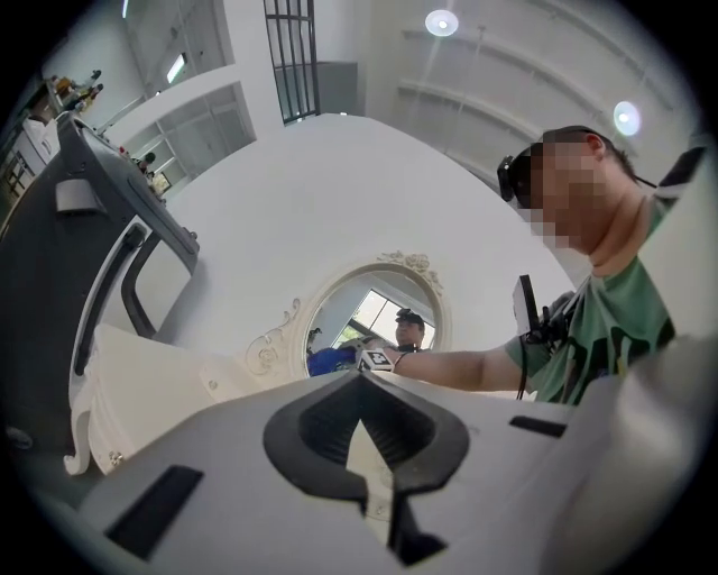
Q1. Tell me how far into the scene the point at column 447, row 165 sits, measured from the camera. (Unit: centimetres)
A1. 124 centimeters

Q2. What's the distance to the point at column 419, row 180 from the camera position, in centimetres?
A2. 106 centimeters

Q3. Depth of the point at column 343, row 327 from the viewer, in centimetres?
A3. 63 centimeters

Q4. The point at column 438, row 226 or the point at column 311, row 158: which one is farther away from the camera?
A4. the point at column 311, row 158

Q5. Can you measure the point at column 438, row 226 to the point at column 343, row 327, in centimetres?
A5. 72 centimeters

